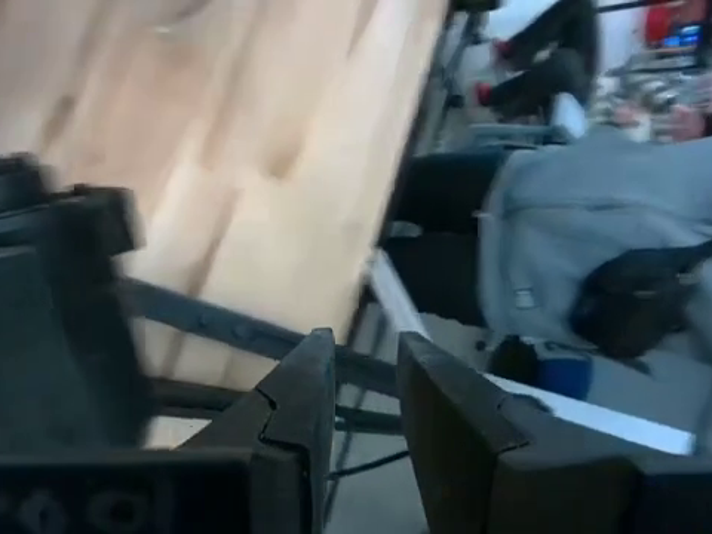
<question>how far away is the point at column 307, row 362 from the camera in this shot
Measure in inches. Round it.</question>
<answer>3</answer>
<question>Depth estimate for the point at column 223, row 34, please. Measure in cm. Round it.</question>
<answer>31</answer>
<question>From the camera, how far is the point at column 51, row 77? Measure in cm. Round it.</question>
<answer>23</answer>
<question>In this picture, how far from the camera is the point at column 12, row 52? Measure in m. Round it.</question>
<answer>0.22</answer>
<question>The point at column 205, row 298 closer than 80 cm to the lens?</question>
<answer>yes</answer>
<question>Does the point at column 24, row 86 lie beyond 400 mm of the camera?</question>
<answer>no</answer>
